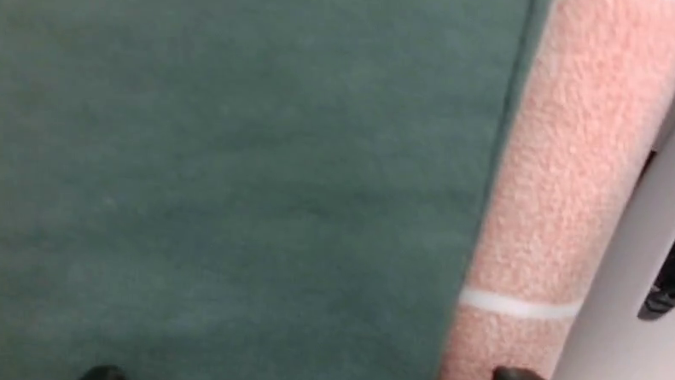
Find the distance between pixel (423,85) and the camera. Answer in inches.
I'd estimate 4.0 inches.
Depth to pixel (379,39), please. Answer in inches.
The depth is 3.9 inches.
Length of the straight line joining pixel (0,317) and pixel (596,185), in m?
0.088 meters or so.
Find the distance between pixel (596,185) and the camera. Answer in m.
Its depth is about 0.111 meters.
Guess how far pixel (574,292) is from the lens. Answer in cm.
I'd say 11.9 centimeters.
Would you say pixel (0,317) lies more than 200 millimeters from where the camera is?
Nope
